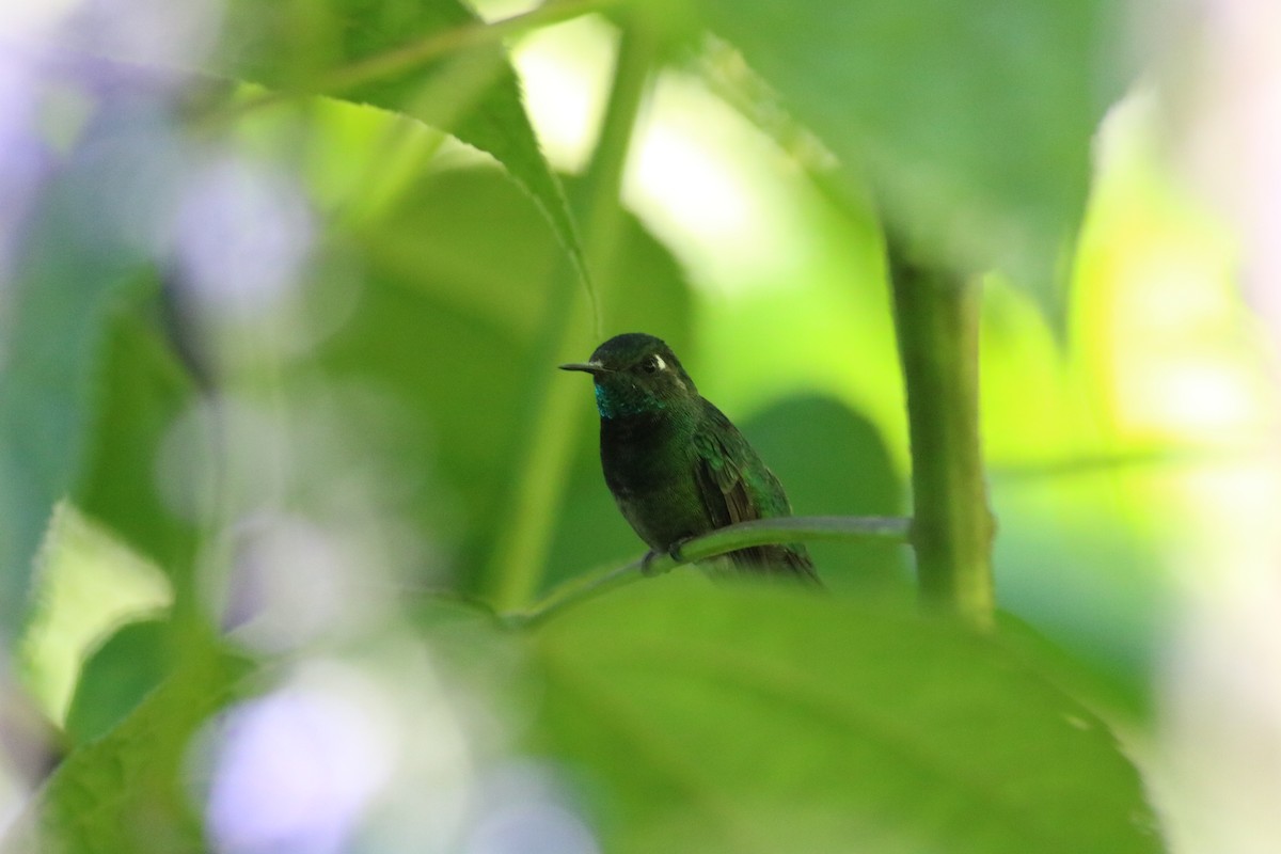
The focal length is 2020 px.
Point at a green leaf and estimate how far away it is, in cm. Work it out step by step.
Pixel: (476, 346)
Endpoints: (461, 584), (500, 173)
Apparent size = √((500 - 461)² + (584 - 173)²) = 413 px
Actual size ≈ 14.6 cm
Depth = focal length · actual size / apparent size = 2020 · 14.6 / 413 = 71.4 cm
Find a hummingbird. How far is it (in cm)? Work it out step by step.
Pixel: (680, 457)
Endpoints: (596, 350), (808, 580)
Apparent size = √((808 - 596)² + (580 - 350)²) = 313 px
Actual size ≈ 9.7 cm
Depth = focal length · actual size / apparent size = 2020 · 9.7 / 313 = 62.6 cm
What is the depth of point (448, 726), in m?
0.515
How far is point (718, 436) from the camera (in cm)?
63.4
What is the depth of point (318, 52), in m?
0.449
